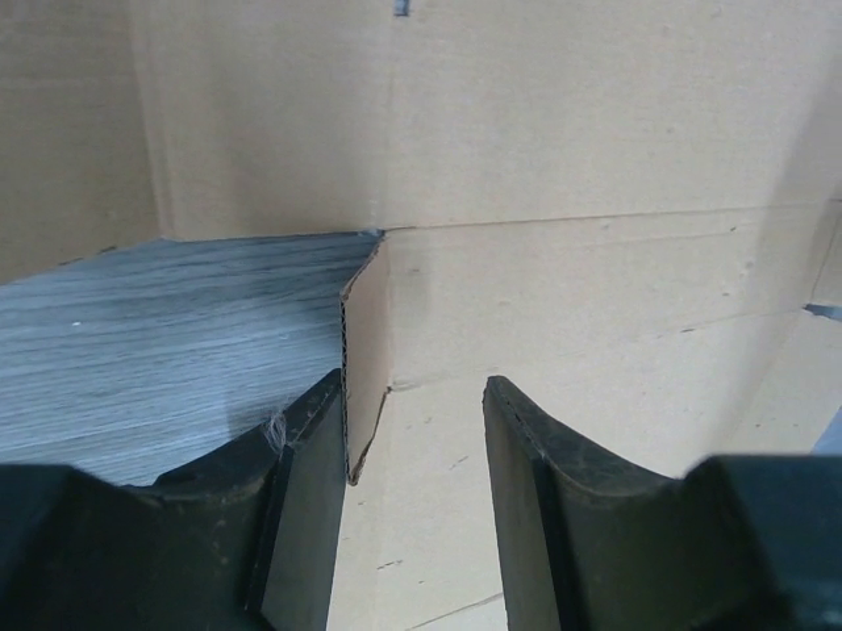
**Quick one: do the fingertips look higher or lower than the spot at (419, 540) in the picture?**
higher

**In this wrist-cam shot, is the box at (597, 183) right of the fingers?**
yes

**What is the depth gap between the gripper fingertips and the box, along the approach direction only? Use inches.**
3.2 in

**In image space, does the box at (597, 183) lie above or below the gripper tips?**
above

